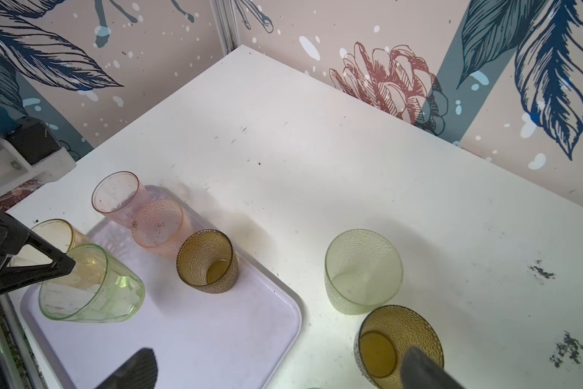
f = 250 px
Where does the tray located at (219, 340) sit, left or right, with respect to the gripper? left
From the wrist camera view, is the smooth pink tumbler located at (120, 196) on the gripper's left side? Answer yes or no. Yes.
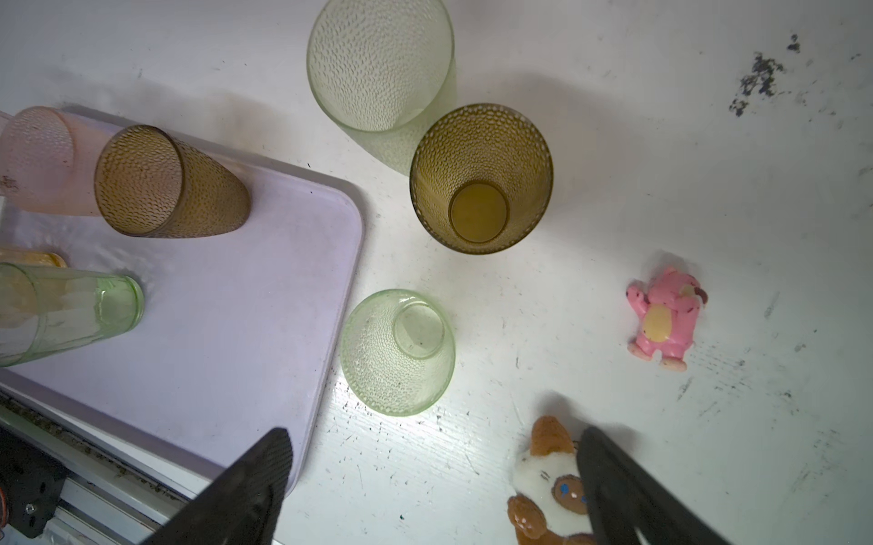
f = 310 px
Where does the pale green dimpled tumbler located at (398, 339) sit, left or right, with respect to the gripper? left
From the wrist camera view, is the tray located at (216, 371) on the gripper's left side? Answer yes or no. Yes.
